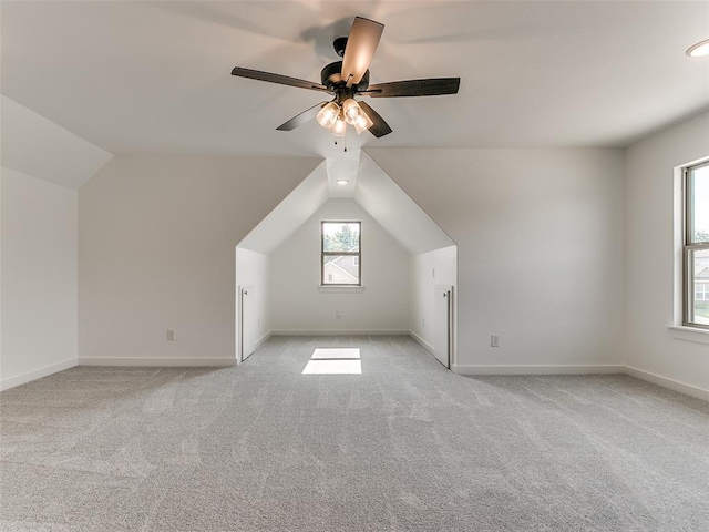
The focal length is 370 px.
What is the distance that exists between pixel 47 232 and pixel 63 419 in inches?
81.0

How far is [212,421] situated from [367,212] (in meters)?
4.41

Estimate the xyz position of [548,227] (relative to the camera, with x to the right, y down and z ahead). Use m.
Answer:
(2.00, -0.39, 3.78)

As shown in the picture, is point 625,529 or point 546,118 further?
point 546,118

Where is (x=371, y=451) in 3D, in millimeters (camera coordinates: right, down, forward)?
(99, 1075, 2127)

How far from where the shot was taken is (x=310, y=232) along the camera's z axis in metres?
6.35

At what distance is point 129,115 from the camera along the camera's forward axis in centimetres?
291

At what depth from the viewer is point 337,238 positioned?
21.2 ft

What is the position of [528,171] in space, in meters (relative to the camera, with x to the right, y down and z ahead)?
(1.79, -0.97, 3.77)

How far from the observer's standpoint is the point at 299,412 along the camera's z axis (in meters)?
2.71

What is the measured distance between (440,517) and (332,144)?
3.00m

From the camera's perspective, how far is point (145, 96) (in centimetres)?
258

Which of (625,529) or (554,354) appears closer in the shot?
(625,529)

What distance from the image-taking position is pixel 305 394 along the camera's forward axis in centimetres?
314

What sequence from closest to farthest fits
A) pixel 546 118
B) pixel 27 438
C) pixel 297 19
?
pixel 297 19
pixel 27 438
pixel 546 118

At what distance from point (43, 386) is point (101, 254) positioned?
4.63 ft

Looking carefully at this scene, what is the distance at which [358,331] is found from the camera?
626cm

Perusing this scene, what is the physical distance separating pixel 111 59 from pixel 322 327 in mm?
4817

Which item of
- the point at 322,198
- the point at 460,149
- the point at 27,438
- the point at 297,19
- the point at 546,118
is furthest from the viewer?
the point at 322,198

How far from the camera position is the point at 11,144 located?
3.01 metres

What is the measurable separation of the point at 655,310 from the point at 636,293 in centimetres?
26

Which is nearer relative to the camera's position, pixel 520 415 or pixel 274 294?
pixel 520 415

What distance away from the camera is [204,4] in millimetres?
1698
